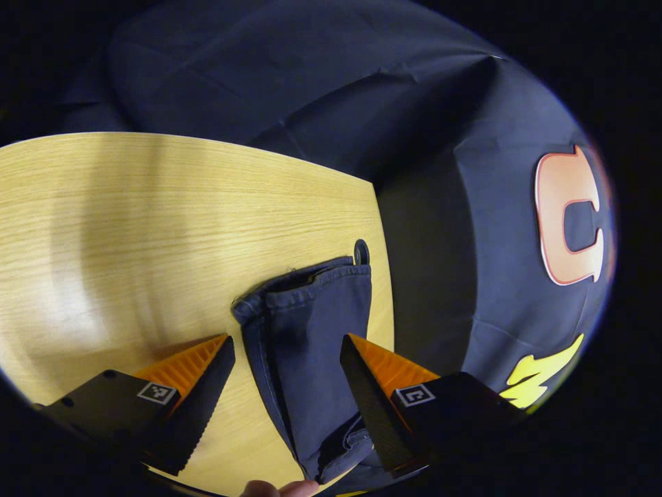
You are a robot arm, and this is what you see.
The spot at pixel (188, 150) has a depth from the camera of 0.120 m.
Given the spot at pixel (427, 194) and the spot at pixel (203, 339), the farther one from the lens is the spot at pixel (427, 194).
Of the spot at pixel (345, 185) and the spot at pixel (260, 121), the one nearer the lens is the spot at pixel (345, 185).
The direct distance between the spot at pixel (203, 339) and the spot at pixel (399, 110) works out to 0.533 m.
